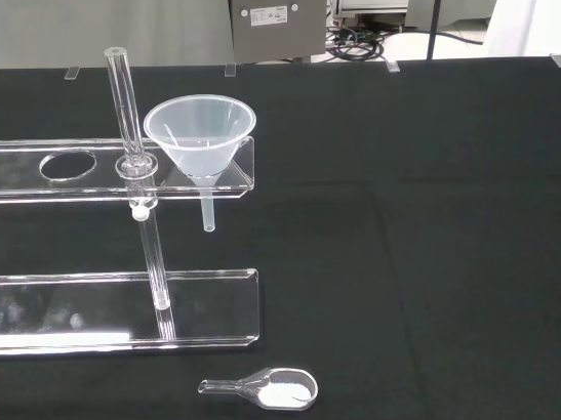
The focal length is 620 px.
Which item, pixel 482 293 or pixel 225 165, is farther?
pixel 482 293

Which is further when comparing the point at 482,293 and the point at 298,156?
the point at 298,156

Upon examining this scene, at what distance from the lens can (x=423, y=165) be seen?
2.764ft

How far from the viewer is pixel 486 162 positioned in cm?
84.8

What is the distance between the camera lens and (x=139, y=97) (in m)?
0.97

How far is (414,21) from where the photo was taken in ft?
7.84

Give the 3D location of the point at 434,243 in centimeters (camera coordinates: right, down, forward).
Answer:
(17.7, 3.8, 72.6)

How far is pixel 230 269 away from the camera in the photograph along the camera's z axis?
2.258 feet

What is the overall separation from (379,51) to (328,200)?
5.559ft

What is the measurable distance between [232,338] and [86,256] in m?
0.20

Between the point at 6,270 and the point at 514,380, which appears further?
the point at 6,270

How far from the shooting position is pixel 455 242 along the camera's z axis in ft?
2.39

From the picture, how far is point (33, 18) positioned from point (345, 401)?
4.676 ft

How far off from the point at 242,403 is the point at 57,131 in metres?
0.52

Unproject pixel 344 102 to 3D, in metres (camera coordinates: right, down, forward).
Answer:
(0.098, -0.165, 0.966)

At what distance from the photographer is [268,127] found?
0.91 metres

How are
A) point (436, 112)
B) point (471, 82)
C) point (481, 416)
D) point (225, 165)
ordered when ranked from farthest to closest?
point (471, 82) > point (436, 112) > point (481, 416) > point (225, 165)

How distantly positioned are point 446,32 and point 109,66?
2.13 metres

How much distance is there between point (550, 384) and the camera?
22.98 inches

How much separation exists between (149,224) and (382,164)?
0.39 meters

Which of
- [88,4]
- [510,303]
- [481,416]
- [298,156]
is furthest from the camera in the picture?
[88,4]

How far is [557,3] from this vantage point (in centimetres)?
165.2

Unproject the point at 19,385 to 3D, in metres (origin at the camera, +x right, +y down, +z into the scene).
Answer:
(-0.238, 0.161, 0.574)
